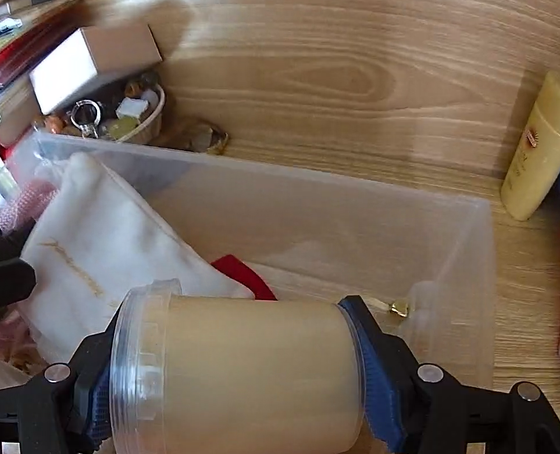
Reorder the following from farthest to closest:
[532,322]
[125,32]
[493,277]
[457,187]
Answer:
[457,187] → [125,32] → [532,322] → [493,277]

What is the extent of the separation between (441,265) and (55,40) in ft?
0.99

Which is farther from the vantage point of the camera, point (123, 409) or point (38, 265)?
point (38, 265)

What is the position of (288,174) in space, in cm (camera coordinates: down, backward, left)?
(-2.2, -14.8, -0.3)

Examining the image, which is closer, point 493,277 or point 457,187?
point 493,277

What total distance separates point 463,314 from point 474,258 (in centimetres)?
2.2

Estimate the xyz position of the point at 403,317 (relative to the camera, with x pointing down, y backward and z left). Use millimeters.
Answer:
(47, -175, -64)

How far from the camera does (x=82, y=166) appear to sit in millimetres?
151

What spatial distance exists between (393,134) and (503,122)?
0.287 ft

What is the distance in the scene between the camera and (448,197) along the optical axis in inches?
5.29

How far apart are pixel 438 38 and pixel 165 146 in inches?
8.37

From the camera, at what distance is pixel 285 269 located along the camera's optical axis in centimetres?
20.0

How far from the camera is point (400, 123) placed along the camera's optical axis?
0.803 feet

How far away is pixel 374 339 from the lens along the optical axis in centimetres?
9.3

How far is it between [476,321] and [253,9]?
219mm

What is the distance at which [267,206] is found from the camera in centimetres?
16.5

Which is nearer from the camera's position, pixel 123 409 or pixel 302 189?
pixel 123 409

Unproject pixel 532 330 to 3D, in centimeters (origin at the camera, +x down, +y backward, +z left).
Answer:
(6.2, -16.9, -15.2)

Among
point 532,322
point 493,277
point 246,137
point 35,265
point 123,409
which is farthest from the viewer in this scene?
point 246,137

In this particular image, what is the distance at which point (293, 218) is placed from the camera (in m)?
0.17

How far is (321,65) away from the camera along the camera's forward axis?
228 mm

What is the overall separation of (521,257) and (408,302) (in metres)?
0.10

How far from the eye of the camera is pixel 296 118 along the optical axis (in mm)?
264
